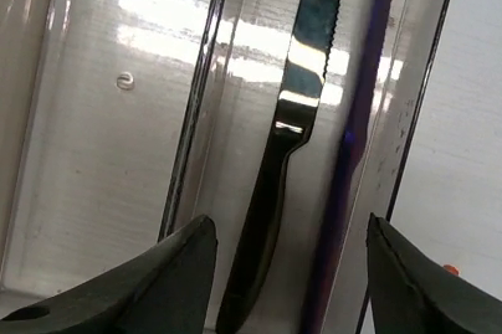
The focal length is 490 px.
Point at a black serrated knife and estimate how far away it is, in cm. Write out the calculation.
Position in the image: (303, 73)
Endpoints: (276, 106), (315, 116)
Apparent size = sqrt((315 - 276)**2 + (116 - 106)**2) = 40 px
True size ~ 1.8 cm
Depth = focal length * true size / apparent size = 490 * 1.8 / 40 = 22.1 cm
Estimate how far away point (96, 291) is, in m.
0.087
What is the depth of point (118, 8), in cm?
21.7
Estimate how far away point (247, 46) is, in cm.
22.4
